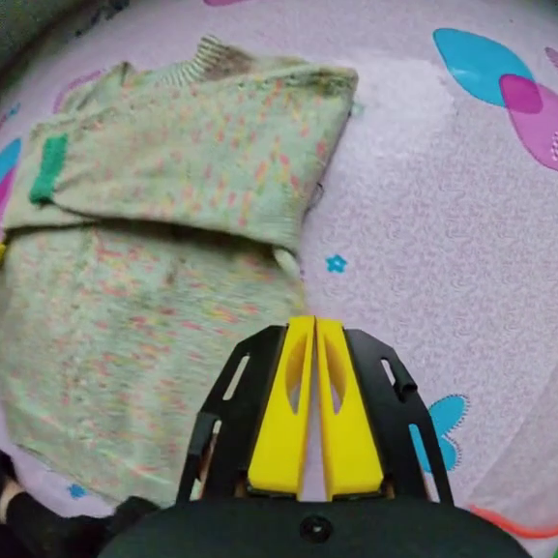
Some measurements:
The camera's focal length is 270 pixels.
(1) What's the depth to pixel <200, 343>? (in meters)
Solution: 0.180 meters.
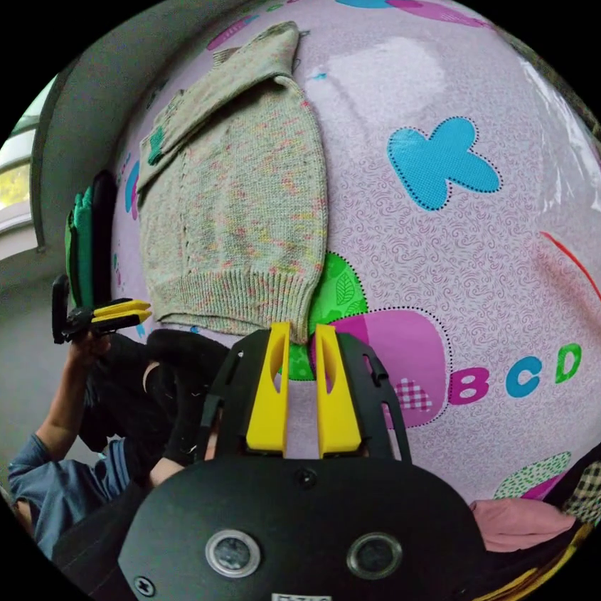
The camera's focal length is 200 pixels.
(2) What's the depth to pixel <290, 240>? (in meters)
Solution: 0.167 meters.
